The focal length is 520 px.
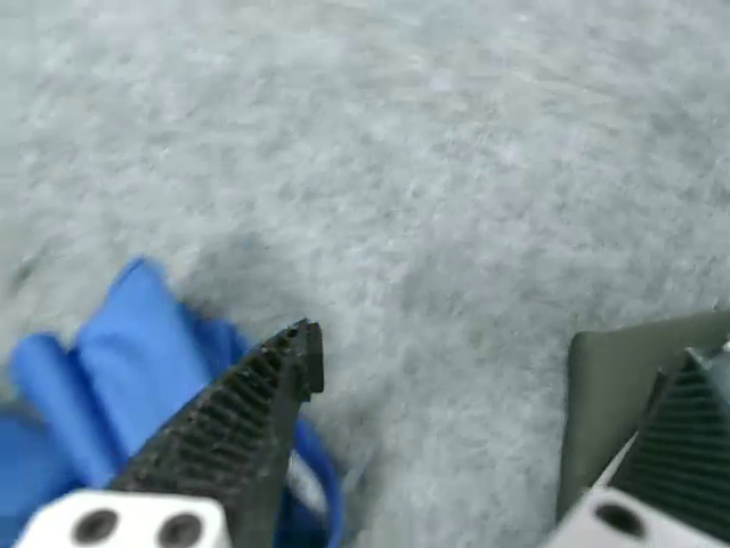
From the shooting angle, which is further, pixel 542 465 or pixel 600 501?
pixel 542 465

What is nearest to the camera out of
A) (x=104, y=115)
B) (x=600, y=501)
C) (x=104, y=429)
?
(x=600, y=501)

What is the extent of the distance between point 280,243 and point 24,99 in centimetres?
9.2

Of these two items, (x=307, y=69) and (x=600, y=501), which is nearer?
(x=600, y=501)

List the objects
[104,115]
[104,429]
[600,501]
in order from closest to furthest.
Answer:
[600,501], [104,429], [104,115]

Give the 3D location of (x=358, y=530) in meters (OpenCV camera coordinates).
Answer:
(0.000, 0.089, 0.176)

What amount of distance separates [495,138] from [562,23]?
0.148ft

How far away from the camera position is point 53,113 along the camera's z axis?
16.5cm

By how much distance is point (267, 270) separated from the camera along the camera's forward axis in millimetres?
171

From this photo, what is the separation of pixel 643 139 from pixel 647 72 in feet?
0.076

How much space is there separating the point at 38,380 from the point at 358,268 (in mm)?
96

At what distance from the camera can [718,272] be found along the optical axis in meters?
0.183

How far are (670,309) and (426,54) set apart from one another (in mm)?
122

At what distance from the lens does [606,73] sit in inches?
7.00

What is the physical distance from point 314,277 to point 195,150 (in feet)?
0.185

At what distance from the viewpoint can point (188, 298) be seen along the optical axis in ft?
0.556

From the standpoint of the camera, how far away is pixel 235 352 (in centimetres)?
16.8

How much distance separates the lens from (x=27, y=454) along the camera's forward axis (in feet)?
0.474

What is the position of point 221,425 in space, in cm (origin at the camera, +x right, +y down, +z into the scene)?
(-2.5, 2.9, 9.6)

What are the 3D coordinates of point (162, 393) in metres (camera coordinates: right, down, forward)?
(-0.049, 0.032, 0.131)

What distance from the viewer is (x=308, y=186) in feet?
0.562

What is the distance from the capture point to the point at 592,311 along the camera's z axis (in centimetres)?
18.0

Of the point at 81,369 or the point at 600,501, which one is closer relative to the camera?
the point at 600,501
